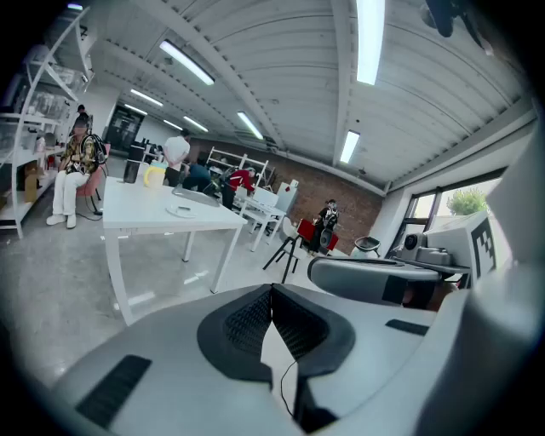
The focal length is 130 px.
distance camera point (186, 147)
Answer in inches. 79.0
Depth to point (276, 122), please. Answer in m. 3.051
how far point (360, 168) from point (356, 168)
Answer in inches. 5.8
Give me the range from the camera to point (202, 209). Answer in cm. 75.6
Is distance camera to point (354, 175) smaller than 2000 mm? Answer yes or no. no
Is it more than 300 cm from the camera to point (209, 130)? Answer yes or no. yes
